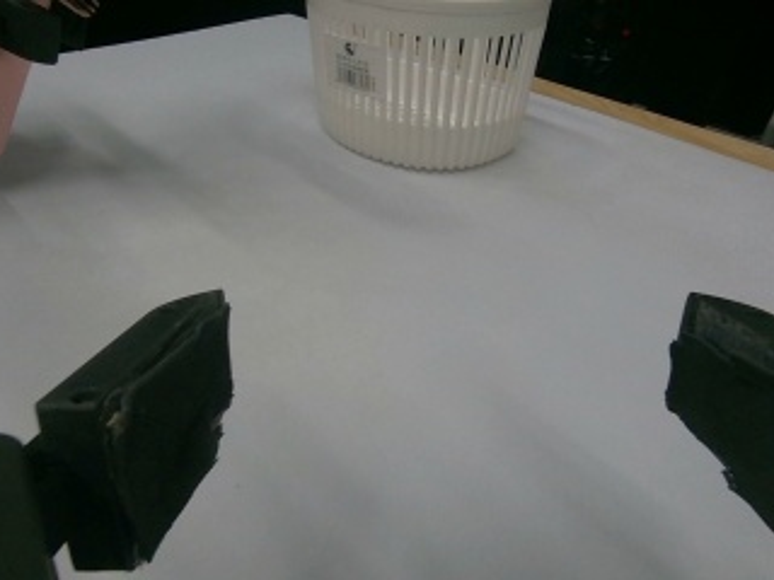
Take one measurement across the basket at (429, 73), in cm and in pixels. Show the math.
Real span: about 13.9 cm
Edge pixels: (315, 85), (530, 85)
Span in pixels = 530 - 315 = 215 px
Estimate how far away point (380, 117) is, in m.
0.319
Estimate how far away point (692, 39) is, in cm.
156.5
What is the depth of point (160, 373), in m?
0.069
